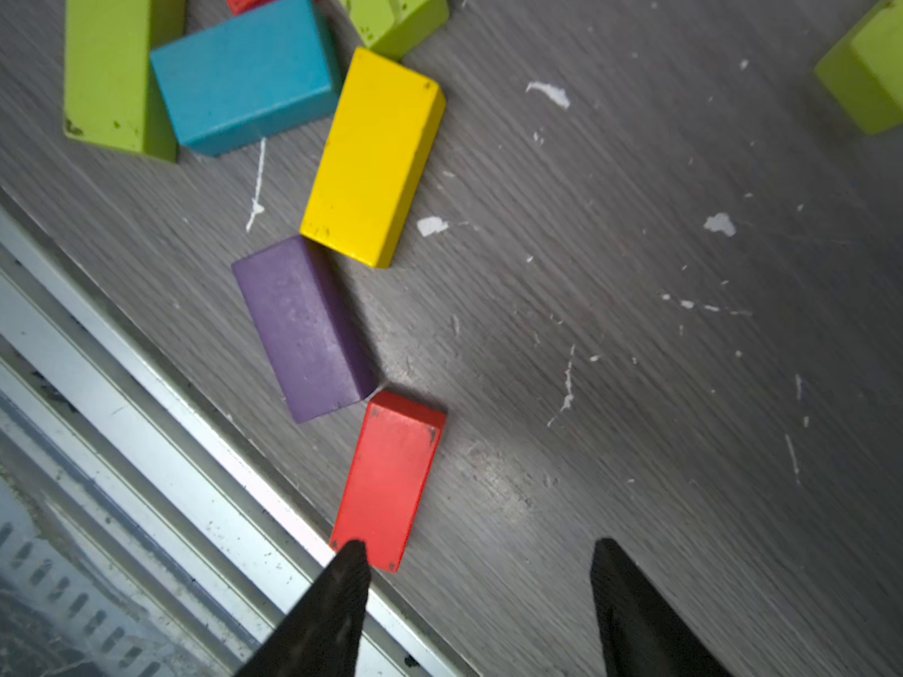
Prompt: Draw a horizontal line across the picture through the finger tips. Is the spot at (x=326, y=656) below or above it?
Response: below

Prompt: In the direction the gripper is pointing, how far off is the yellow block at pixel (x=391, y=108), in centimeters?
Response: ~8.0 centimeters

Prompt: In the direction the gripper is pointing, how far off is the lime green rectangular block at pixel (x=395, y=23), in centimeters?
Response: ~8.8 centimeters

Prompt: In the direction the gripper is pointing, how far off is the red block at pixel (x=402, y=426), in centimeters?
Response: ~5.0 centimeters

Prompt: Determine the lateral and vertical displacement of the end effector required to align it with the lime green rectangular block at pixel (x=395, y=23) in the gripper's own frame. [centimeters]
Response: left: 3.0 centimeters / up: 11.8 centimeters

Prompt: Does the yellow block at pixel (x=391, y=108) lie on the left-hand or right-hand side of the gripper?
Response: left

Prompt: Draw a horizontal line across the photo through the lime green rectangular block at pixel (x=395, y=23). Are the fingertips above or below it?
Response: below

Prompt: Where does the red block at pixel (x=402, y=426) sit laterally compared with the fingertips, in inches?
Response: left: 1.3 inches

